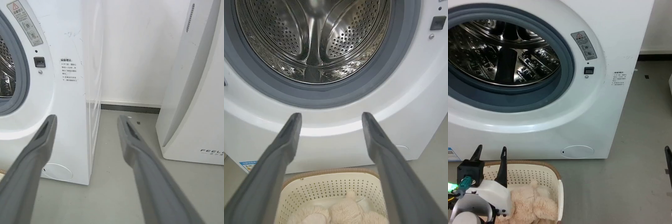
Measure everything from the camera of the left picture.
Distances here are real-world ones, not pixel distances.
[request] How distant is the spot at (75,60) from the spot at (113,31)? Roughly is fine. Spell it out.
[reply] Fifty-two centimetres.
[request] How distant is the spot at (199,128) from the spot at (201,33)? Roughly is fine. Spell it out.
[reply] Thirty centimetres.
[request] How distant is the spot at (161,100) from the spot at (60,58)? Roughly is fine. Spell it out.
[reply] Seventy-four centimetres.
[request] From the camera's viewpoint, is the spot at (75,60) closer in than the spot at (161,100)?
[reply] Yes.
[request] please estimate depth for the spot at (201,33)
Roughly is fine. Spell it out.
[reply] Forty-four centimetres.
